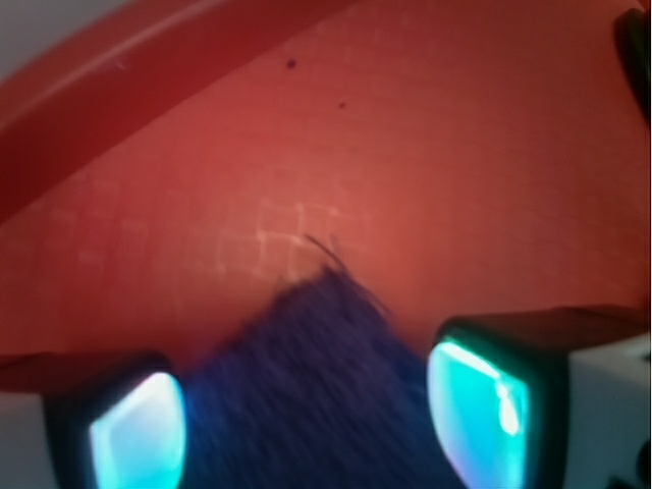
Guess how far point column 475, row 85 is from the lens.
[A] 3.5 cm [B] 11.3 cm [C] 6.3 cm [D] 20.1 cm
Answer: B
Guess how far point column 361, row 73 is from the lens.
[A] 7.2 cm [B] 3.1 cm [C] 4.7 cm [D] 10.9 cm
Answer: D
Guess how far the rag at column 307, row 398 is from the lens.
[A] 71.8 cm [B] 18.5 cm [C] 36.5 cm [D] 9.4 cm
Answer: D
Guess how far point column 26, row 248 is from the lens.
[A] 9.3 cm [B] 16.4 cm
Answer: A
Guess how far point column 547, row 243 is from the lens.
[A] 6.4 cm [B] 10.7 cm
Answer: B
Guess how far point column 357, row 97 is from the lens.
[A] 23.7 cm [B] 10.8 cm
Answer: B
